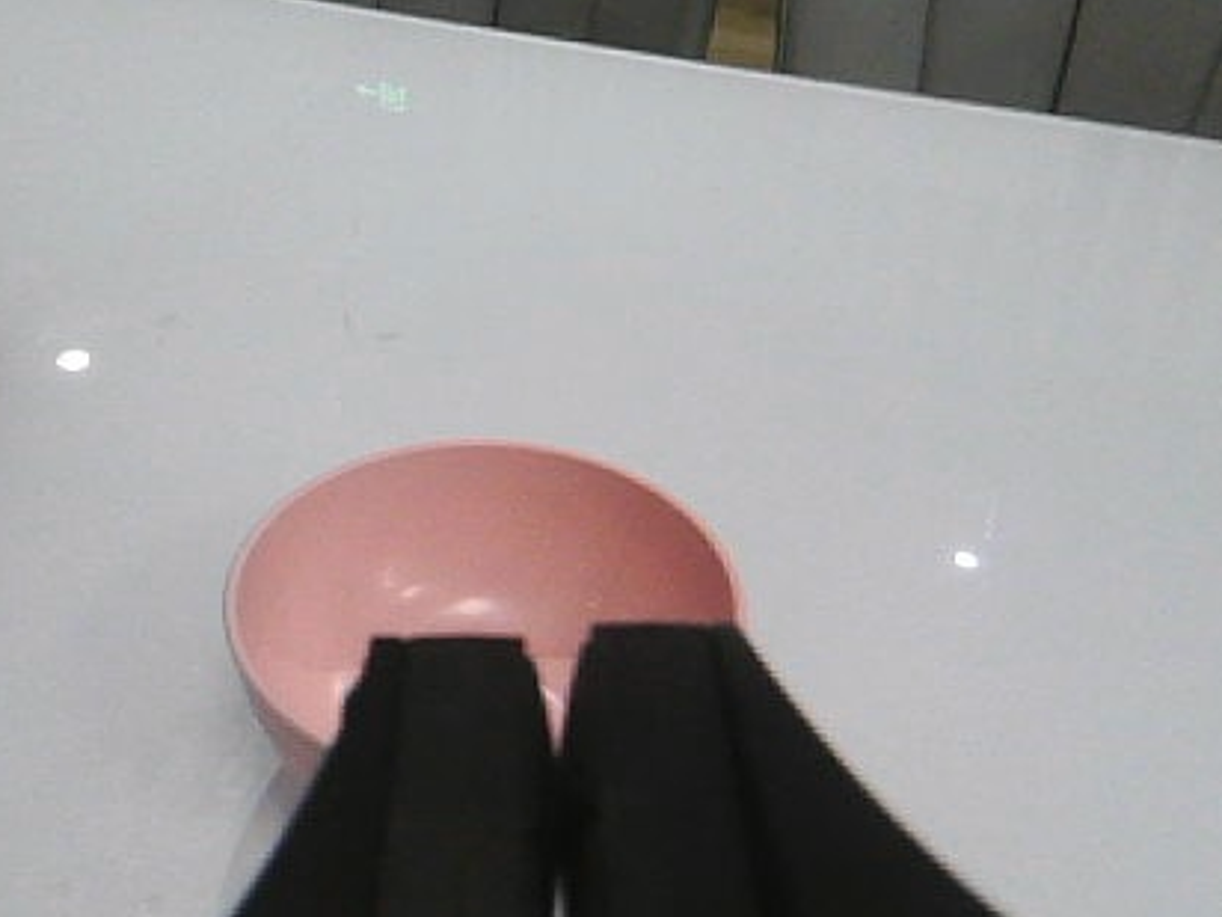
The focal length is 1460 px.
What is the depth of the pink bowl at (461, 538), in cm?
39.6
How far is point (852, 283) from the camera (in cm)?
67.0
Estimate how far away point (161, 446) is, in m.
0.529
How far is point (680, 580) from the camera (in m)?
0.414
